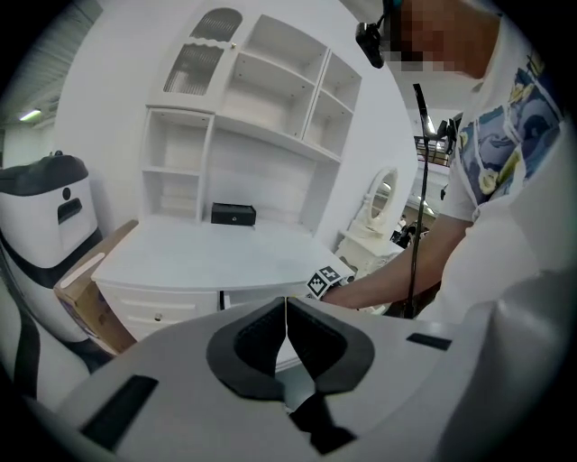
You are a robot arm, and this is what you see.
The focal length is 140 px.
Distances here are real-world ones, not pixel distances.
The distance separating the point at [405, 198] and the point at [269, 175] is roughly 2.055m.
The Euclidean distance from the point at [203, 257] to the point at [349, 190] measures 1.204m.
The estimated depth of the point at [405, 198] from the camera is 1.620m.
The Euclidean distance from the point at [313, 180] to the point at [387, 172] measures 0.971m.
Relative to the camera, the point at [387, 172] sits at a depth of 1.194m.
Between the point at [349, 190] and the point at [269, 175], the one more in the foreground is the point at [269, 175].
